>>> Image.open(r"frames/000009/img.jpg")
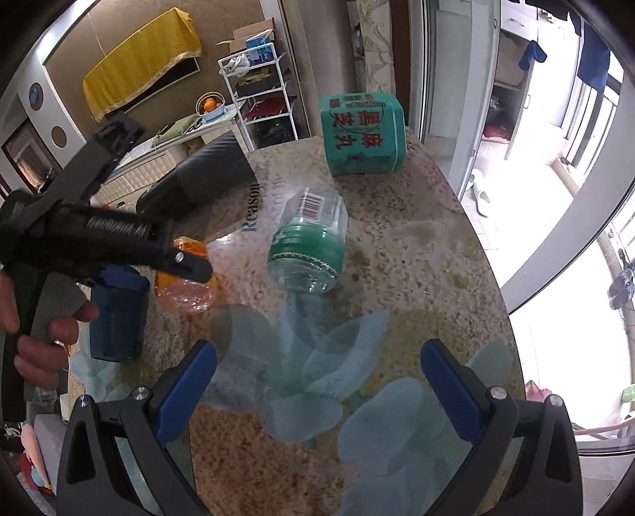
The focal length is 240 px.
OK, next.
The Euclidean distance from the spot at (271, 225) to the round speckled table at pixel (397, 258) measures 5.8in.
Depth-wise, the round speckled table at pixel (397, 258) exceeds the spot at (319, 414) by 2.3in.
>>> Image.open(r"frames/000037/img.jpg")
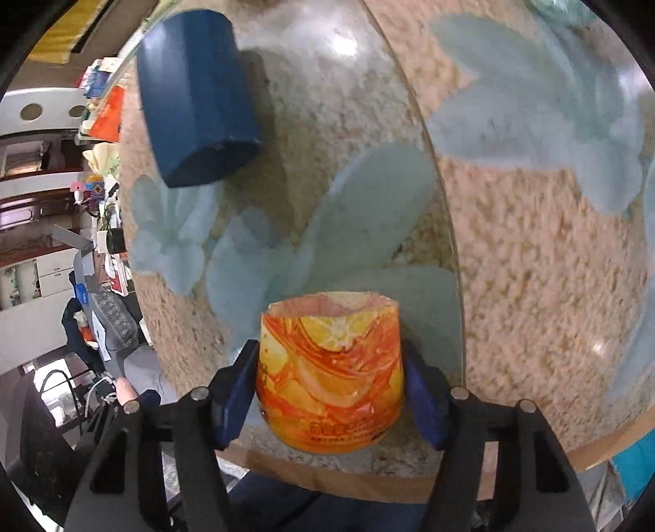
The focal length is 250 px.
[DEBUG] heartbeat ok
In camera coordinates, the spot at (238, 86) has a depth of 4.0in.
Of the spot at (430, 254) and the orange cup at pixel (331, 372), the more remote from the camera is the spot at (430, 254).
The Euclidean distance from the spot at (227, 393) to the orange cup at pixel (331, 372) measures 1.4in.
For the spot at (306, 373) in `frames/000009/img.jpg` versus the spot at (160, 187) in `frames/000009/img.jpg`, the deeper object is the spot at (160, 187) in `frames/000009/img.jpg`.
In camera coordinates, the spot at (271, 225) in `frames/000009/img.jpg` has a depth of 11.0in.
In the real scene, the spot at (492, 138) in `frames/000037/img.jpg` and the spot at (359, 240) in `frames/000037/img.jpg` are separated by 3.5in, point to point.
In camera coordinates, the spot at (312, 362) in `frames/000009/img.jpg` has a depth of 7.8in.
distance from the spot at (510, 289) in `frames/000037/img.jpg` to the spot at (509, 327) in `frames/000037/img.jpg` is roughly 0.8in
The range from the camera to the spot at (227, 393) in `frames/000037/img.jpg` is 2.9in.
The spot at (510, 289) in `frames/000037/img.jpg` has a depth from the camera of 4.0in.
